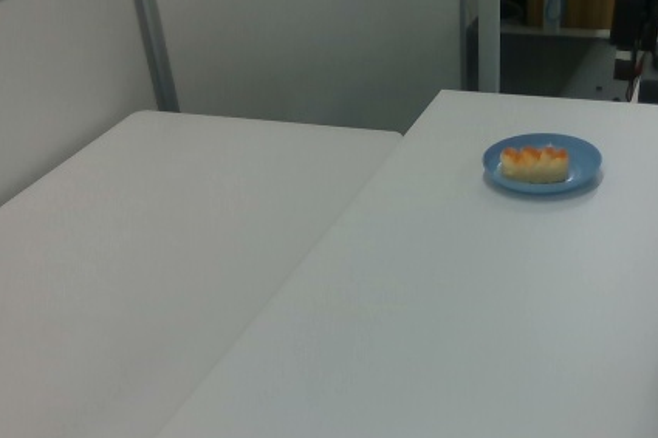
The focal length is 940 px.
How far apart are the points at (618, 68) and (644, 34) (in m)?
0.10
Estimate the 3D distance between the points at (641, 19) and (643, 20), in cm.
0.3
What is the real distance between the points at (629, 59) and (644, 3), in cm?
5.8
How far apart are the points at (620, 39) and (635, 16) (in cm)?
2.9
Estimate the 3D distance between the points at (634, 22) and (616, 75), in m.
0.07
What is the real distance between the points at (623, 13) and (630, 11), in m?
0.01
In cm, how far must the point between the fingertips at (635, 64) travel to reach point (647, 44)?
4.4
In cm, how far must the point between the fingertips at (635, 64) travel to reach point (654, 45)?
4.5
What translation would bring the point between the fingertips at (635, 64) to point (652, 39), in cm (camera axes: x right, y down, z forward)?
2.5, -3.4, 1.8
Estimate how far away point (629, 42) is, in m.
1.00
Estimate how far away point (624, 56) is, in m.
1.03
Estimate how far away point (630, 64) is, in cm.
103.4
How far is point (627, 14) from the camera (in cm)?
98.7
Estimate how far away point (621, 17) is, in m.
0.99
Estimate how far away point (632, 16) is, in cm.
98.2
